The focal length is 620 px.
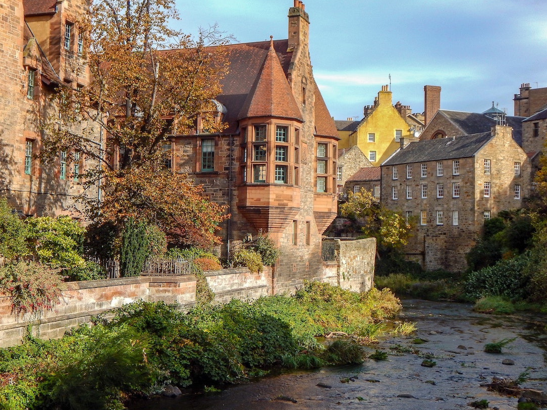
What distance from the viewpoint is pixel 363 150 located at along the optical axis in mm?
72478

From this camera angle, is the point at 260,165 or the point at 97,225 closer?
the point at 97,225

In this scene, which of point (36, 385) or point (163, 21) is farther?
point (163, 21)

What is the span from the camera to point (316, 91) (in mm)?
34131

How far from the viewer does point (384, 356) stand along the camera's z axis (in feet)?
77.7

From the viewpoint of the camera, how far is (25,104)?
80.9 ft

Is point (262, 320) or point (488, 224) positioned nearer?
point (262, 320)

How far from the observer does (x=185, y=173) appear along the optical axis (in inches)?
889

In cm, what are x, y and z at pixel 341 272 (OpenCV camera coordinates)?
(401, 398, 3663)

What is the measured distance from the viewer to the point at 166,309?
778 inches

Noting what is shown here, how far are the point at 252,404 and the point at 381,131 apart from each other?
58.5 m

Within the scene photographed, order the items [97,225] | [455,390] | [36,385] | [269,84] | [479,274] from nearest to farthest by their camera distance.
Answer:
1. [36,385]
2. [455,390]
3. [97,225]
4. [269,84]
5. [479,274]

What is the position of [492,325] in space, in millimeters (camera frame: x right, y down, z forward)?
(11569, 6349, 32994)

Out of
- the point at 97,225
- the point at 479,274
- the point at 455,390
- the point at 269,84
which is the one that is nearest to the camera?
the point at 455,390

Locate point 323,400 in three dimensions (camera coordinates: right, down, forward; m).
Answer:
(1.42, 5.57, 17.85)

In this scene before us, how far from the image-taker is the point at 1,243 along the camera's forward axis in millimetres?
16982

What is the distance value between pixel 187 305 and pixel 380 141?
179 ft

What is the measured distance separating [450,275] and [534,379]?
3103cm

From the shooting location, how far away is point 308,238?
106 feet

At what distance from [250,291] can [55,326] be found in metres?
11.3

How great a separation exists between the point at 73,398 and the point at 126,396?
263cm

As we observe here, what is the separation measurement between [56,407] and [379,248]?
43.6 metres

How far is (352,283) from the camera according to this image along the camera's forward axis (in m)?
37.9
